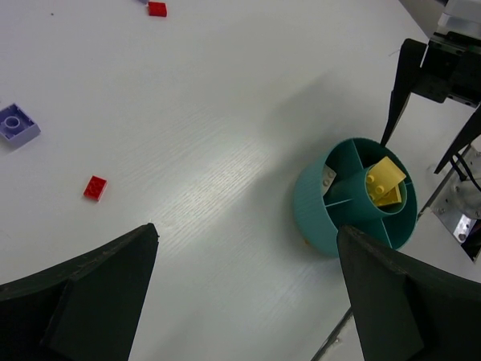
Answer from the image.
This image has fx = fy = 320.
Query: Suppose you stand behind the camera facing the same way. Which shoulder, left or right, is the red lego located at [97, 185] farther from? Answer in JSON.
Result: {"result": "right"}
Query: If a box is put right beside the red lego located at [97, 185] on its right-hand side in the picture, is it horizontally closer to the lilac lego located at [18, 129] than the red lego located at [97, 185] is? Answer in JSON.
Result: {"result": "no"}
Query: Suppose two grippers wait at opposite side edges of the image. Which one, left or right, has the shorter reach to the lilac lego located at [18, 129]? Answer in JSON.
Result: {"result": "left"}
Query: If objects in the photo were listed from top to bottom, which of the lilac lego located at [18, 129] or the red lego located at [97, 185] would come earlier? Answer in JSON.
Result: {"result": "the lilac lego"}
